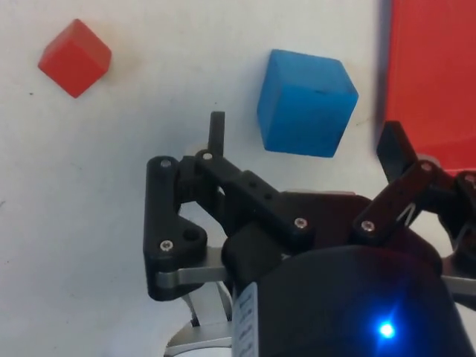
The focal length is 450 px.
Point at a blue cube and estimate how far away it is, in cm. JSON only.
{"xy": [306, 102], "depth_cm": 27.1}
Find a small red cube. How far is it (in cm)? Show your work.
Pixel: (74, 58)
Opposite edges: (54, 81), (98, 37)
Apparent size = √((98 − 54)² + (81 − 37)²) = 62 px
Actual size ≈ 4.0 cm
Distance from the camera = focal length × actual size / apparent size = 450 × 4.0 / 62 = 29.0 cm
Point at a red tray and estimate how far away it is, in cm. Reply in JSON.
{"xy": [431, 74], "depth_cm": 32.2}
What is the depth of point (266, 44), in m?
0.301
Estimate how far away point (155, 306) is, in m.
0.476
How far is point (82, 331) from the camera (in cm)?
49.4
